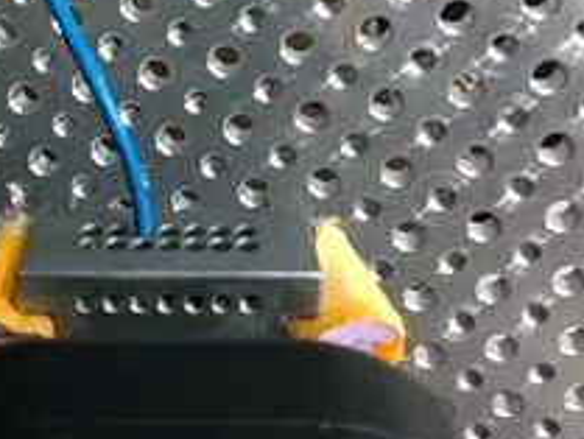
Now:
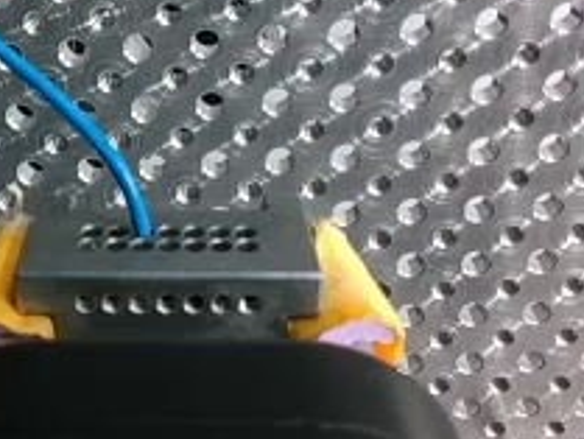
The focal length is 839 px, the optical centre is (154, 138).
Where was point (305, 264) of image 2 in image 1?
on the gripper
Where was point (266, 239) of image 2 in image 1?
on the gripper
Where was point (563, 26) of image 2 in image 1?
out of view
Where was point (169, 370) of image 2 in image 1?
on the gripper
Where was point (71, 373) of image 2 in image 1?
on the gripper
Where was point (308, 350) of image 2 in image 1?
on the gripper
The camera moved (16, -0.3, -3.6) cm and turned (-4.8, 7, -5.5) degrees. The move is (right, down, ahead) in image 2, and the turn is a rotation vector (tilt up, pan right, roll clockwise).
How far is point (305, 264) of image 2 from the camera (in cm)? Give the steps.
Same point in image 1: it moves with the camera, so can't triangulate
Estimated depth ≈ 11.2 cm
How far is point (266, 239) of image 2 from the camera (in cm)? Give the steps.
Same point in image 1: it moves with the camera, so can't triangulate
Estimated depth ≈ 11.7 cm
